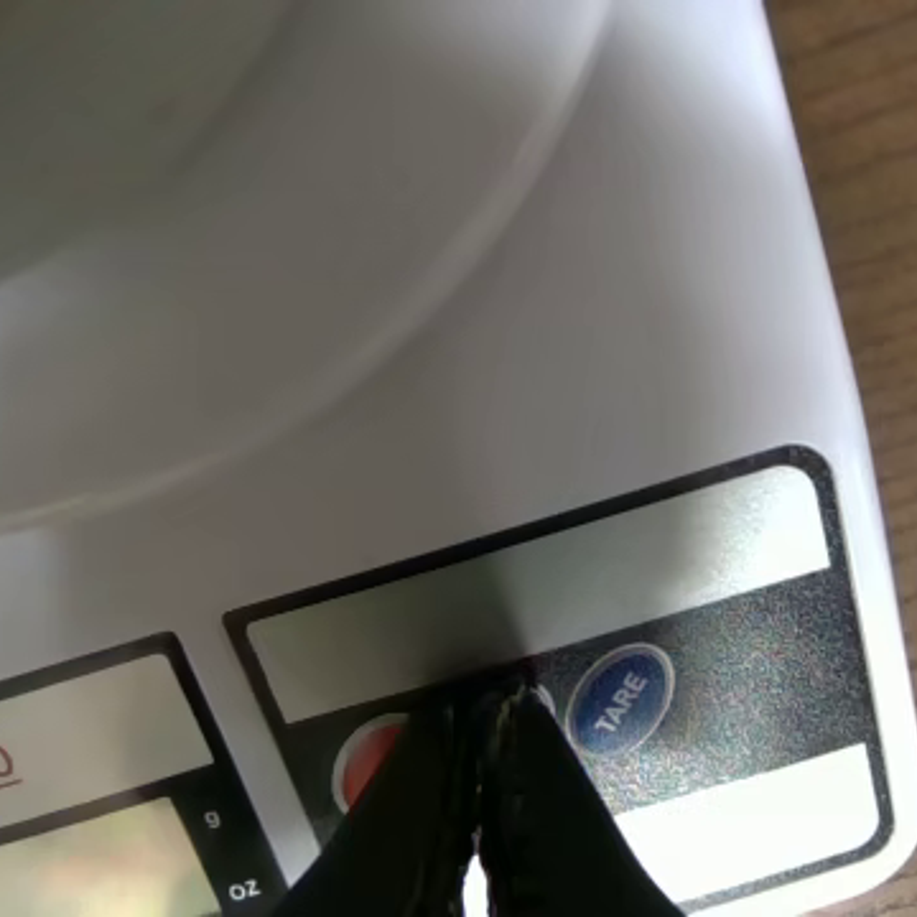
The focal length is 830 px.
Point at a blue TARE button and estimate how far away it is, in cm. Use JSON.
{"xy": [622, 699], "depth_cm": 9.5}
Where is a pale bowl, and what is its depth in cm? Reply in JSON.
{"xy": [44, 177], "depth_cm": 8.0}
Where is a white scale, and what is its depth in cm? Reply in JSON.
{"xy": [732, 304], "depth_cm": 8.7}
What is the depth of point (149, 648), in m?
0.091
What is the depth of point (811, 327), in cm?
8.8
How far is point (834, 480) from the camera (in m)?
0.090
